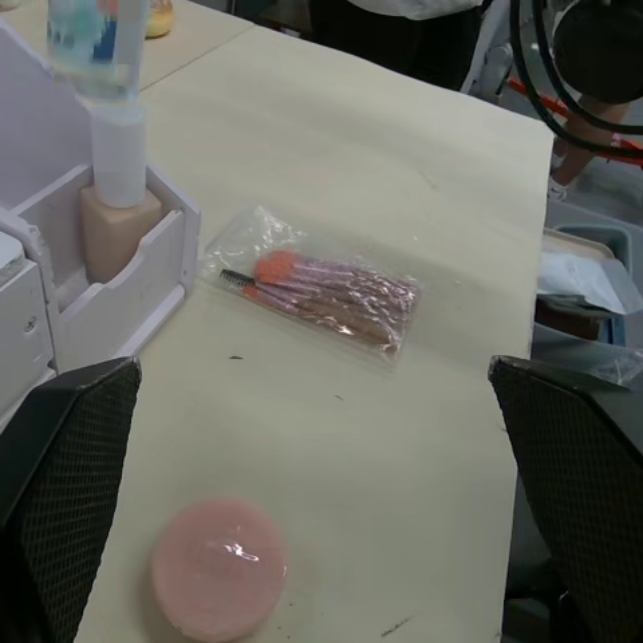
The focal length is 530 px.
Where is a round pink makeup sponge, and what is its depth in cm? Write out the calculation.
Position in the image: (219, 559)
Edges: (152, 571), (284, 571)
Span in the image = 284 - 152 = 132 px
True span ≈ 5.4 cm
Distance from the camera = focal length * true span / span in the image = 530 * 5.4 / 132 = 21.7 cm
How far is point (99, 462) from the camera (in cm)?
7.9
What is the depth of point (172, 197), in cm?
27.5
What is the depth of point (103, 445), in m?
0.080
